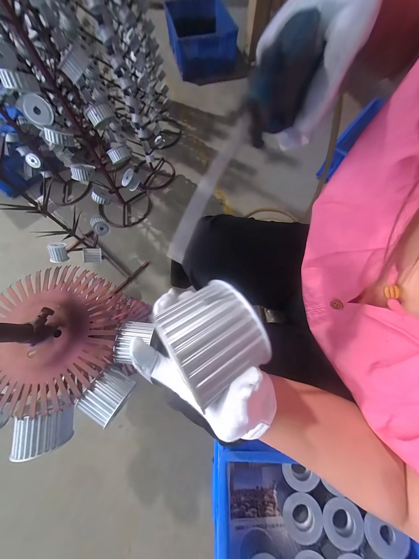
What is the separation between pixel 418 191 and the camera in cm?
15.4

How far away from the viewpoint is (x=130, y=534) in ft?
1.68

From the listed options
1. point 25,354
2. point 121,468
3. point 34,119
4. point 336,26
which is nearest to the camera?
point 336,26

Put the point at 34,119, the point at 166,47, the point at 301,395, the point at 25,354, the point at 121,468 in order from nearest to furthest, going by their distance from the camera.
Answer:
the point at 301,395
the point at 25,354
the point at 34,119
the point at 121,468
the point at 166,47

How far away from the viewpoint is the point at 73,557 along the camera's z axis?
18.70 inches

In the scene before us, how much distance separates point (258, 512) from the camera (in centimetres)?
41.3

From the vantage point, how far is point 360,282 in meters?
0.20

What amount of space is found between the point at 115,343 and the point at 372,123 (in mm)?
404

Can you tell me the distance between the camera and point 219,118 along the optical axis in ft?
3.01

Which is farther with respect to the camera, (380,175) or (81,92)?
(81,92)

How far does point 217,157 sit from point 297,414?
39.12 inches

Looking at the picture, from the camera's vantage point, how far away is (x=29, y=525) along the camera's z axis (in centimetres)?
49.7

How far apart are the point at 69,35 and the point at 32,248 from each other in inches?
27.37

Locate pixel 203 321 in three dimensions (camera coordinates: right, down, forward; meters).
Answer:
(-0.004, 0.028, 0.123)

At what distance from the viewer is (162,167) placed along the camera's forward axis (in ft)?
2.78

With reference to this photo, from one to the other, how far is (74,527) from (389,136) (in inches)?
39.30

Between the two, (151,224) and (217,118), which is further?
(217,118)

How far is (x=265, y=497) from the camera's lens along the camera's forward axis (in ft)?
1.38

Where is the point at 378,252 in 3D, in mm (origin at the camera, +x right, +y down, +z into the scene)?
(166, -26, 183)

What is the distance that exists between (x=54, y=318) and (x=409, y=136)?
466mm

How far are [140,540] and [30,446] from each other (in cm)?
52.7

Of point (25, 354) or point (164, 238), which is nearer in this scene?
point (25, 354)

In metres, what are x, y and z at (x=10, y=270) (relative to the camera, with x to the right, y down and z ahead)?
(-0.794, -0.037, 0.745)
